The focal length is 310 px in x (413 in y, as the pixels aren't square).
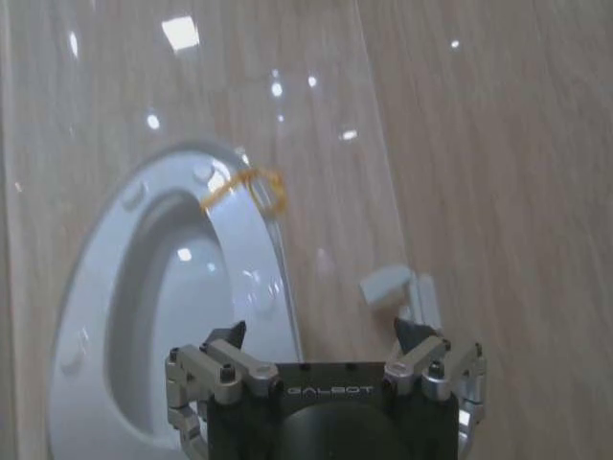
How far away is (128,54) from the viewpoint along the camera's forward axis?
907 millimetres

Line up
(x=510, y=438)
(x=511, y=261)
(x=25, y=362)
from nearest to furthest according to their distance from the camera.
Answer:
(x=511, y=261), (x=510, y=438), (x=25, y=362)

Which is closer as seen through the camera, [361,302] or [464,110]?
[464,110]

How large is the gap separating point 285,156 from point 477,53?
1.737 feet

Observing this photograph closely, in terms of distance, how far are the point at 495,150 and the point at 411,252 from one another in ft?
1.272

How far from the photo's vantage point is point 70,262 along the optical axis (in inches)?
32.73

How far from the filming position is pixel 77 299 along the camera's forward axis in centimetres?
49.0

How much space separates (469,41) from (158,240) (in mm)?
562

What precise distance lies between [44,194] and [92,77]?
0.284 meters

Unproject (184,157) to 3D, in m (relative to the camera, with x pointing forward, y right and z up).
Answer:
(0.564, -0.228, 0.103)

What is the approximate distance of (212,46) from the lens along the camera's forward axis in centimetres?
90.9

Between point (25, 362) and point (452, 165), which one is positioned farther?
point (25, 362)

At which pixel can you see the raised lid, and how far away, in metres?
[144, 288], 0.541 metres

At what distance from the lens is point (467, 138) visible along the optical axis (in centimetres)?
47.8

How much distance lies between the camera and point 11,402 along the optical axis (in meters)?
0.782

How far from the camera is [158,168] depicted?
1.840ft

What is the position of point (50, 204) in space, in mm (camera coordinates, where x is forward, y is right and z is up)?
(855, -722, 58)

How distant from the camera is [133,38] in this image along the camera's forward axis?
91.3 centimetres
